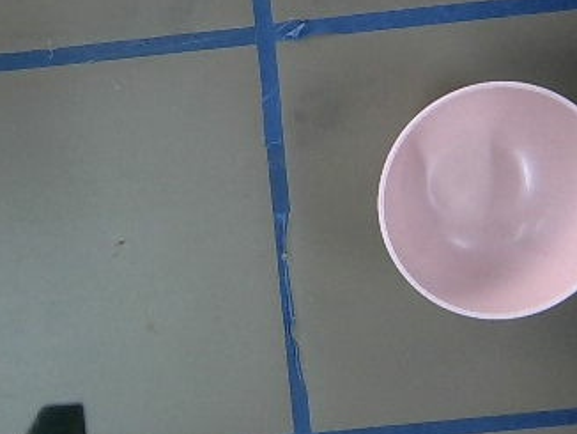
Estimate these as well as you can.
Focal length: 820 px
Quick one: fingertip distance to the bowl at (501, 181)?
31.0 centimetres
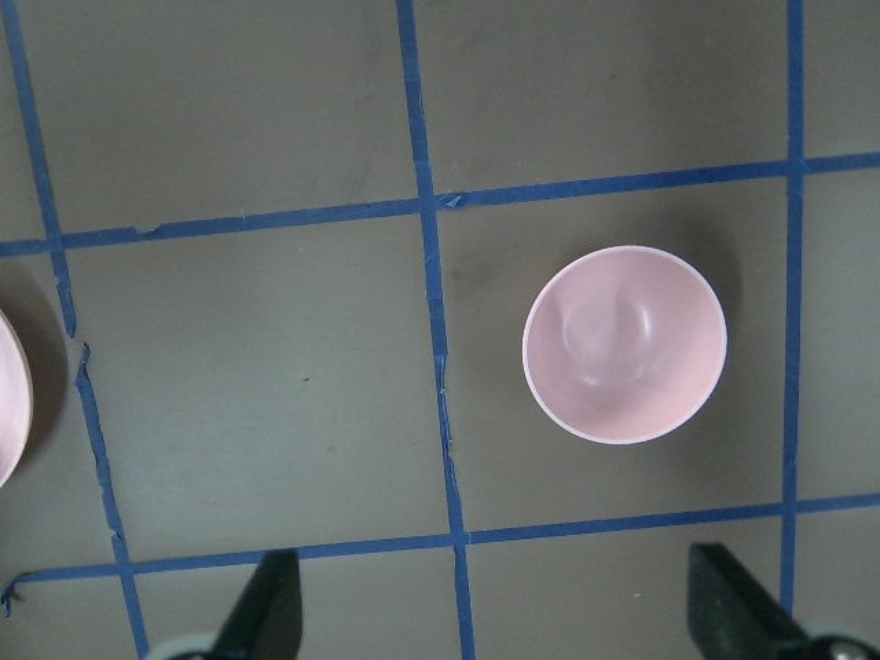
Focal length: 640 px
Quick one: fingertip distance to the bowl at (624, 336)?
28.4 centimetres
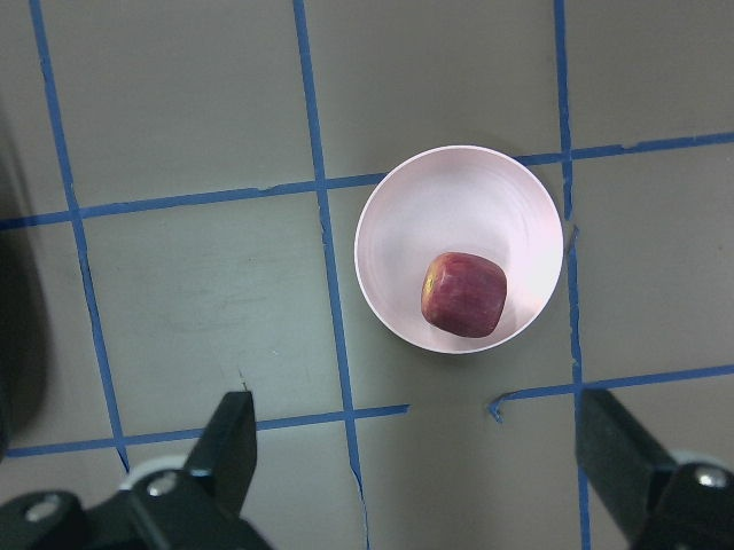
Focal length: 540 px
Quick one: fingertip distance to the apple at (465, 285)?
30.3 centimetres
